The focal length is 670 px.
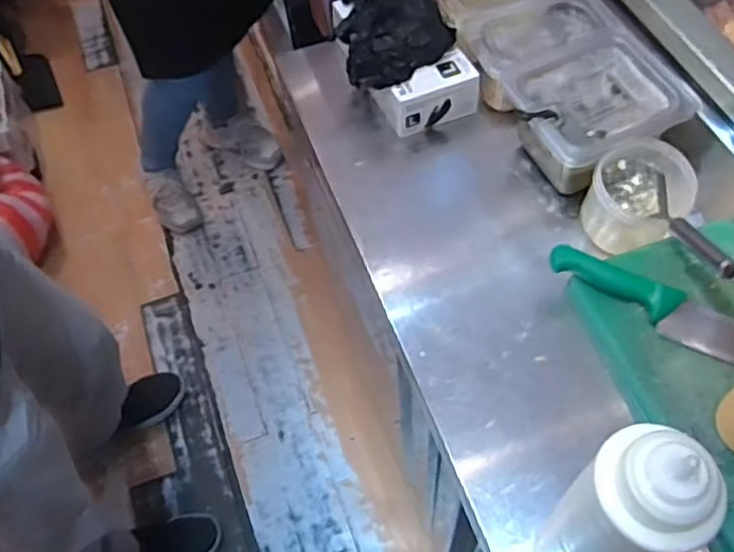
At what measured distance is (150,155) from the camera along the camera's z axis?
171.0cm

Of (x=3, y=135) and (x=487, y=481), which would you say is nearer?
(x=487, y=481)

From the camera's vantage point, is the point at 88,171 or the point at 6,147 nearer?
the point at 6,147

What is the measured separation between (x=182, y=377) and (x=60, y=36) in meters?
1.404

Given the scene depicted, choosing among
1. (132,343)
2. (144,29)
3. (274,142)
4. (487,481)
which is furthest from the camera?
(274,142)

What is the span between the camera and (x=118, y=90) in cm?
217.1

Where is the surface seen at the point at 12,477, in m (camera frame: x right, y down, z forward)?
(-0.352, 0.200, 0.672)

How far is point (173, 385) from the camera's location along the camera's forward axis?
1.592 metres

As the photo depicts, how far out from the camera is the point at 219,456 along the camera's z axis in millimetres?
1482

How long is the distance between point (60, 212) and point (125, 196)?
200mm

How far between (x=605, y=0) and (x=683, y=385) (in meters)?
0.491

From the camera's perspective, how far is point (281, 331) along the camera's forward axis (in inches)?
65.19

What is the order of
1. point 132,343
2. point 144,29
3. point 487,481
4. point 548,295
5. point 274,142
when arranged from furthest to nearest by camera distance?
1. point 274,142
2. point 132,343
3. point 144,29
4. point 548,295
5. point 487,481

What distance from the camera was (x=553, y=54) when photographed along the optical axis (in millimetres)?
812

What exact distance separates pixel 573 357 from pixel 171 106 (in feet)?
3.824

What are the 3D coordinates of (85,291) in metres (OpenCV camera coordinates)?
(-0.726, 0.041, 1.750)

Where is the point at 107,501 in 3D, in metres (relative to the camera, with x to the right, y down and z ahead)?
(-0.553, 0.483, 1.436)

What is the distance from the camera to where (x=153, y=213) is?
6.040 feet

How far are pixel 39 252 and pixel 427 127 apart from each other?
1.267m

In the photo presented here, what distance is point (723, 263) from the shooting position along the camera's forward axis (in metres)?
0.539

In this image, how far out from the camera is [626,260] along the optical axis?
719 mm

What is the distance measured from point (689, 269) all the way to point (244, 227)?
1.361 metres
